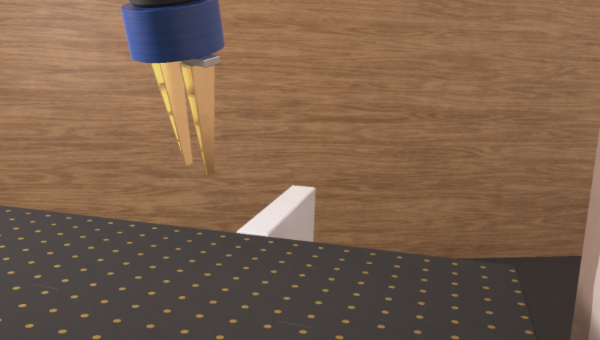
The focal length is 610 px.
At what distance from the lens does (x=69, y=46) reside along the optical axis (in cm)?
271.2

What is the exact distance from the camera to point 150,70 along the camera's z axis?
279.3cm

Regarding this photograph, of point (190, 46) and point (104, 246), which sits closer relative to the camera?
point (190, 46)

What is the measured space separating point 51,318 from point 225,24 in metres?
2.328

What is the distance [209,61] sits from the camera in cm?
46.6

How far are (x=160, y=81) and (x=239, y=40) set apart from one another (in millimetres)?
2370

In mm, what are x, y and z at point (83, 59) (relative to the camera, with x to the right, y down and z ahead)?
(-978, -498, 2733)

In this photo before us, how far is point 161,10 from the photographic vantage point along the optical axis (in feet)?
1.473

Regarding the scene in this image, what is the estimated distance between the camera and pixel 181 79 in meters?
0.528

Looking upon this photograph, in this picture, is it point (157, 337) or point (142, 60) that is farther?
point (157, 337)

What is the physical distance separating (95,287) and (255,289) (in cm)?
19.0

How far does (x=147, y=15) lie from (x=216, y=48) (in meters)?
0.059

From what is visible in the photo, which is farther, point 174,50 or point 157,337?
point 157,337

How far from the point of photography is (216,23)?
479mm

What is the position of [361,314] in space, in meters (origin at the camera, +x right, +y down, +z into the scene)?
(0.069, 0.161, 0.677)

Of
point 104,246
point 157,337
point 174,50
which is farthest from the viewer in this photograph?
point 104,246

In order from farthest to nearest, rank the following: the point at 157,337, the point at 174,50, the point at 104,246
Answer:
1. the point at 104,246
2. the point at 157,337
3. the point at 174,50

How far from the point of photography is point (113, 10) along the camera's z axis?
2713 mm

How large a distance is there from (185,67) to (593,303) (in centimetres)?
58.8

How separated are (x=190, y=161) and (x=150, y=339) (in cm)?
18.7

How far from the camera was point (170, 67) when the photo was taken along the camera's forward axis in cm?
51.8

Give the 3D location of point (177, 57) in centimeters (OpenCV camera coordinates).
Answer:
(-9.4, -8.6, 46.4)

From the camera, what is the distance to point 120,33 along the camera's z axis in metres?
2.738
